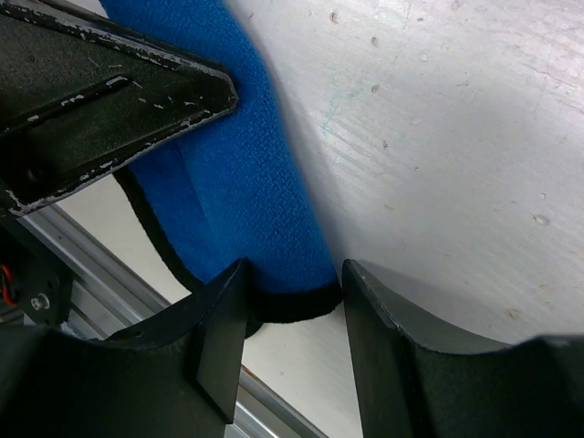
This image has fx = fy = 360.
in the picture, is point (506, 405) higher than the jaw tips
no
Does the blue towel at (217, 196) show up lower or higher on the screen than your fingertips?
higher
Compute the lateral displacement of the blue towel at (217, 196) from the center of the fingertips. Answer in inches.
left by 1.3 inches
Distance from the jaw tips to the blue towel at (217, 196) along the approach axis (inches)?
1.0 inches
